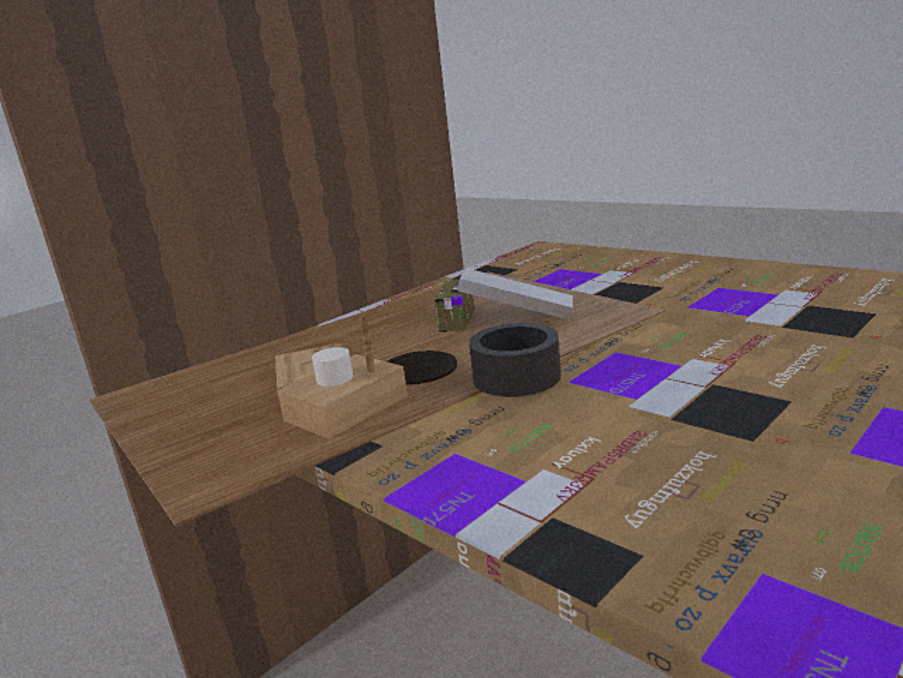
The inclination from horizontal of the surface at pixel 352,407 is 90 deg.
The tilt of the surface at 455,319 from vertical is 0 deg.
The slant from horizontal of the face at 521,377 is 90 deg.
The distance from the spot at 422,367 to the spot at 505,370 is 5.5 inches.
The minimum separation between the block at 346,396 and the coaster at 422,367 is 0.6 inches.
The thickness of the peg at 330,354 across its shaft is 1.6 inches.
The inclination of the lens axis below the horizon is 20 deg.
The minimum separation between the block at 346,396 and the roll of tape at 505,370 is 3.0 inches.
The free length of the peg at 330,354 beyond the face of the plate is 1.1 inches.
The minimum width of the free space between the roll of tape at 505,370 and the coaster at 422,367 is 1.3 inches.
